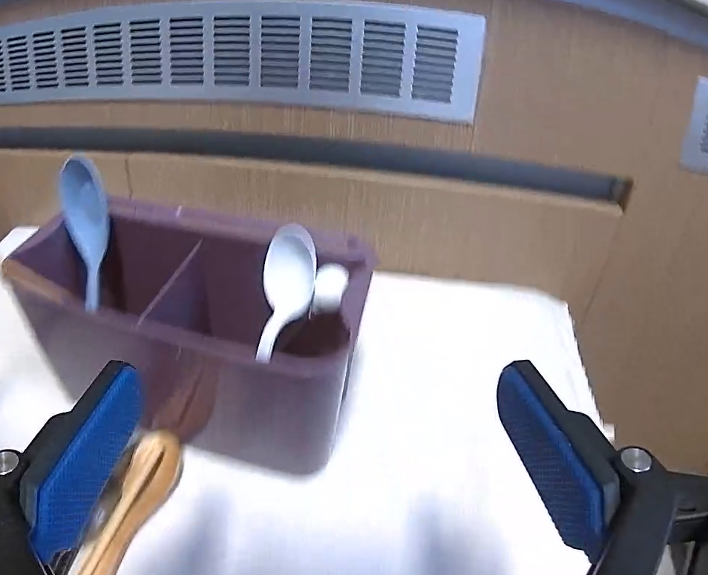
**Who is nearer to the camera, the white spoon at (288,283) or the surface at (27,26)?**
the white spoon at (288,283)

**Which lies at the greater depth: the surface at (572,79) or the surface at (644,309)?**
the surface at (644,309)

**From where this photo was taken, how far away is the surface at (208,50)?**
29.2cm

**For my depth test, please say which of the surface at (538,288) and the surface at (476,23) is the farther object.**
the surface at (538,288)

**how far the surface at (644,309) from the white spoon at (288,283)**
36.6cm

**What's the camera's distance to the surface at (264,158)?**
34.9cm

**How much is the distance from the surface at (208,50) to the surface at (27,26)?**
18.9cm

